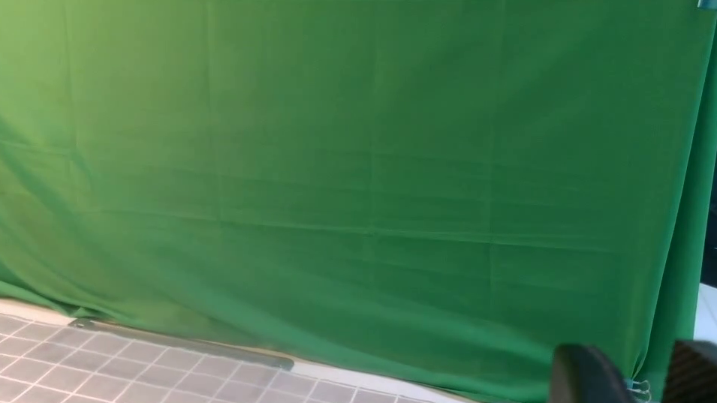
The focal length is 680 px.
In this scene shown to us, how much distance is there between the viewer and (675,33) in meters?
0.628

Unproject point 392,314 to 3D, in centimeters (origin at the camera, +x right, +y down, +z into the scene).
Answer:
(4.0, 13.4, 79.8)

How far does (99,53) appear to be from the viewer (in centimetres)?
80.2

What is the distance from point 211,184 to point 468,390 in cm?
38.9

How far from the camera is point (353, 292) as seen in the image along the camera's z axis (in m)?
0.803

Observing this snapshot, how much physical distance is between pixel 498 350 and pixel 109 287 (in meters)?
0.500

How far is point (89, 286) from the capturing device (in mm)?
904

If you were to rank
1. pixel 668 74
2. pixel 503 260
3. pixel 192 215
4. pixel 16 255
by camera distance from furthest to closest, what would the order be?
pixel 16 255
pixel 192 215
pixel 503 260
pixel 668 74

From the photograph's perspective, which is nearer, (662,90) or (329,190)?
(662,90)

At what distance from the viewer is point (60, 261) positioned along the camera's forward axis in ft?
2.982

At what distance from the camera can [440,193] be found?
737 millimetres

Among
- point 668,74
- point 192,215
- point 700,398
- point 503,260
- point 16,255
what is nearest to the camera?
point 700,398

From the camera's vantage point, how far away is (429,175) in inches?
28.90

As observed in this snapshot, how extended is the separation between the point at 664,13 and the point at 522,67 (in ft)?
0.443

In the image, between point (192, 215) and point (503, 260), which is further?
point (192, 215)

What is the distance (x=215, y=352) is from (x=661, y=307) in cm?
51.9

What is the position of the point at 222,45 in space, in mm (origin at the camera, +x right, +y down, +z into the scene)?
(-148, -170, 756)

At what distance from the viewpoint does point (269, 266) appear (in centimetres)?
82.4

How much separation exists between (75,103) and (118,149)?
0.074 m

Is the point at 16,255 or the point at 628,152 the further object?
the point at 16,255

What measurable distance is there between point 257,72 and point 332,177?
14.1 centimetres

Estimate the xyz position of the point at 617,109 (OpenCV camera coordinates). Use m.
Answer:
(0.253, -0.090, 0.659)

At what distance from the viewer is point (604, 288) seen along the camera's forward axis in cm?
71.8
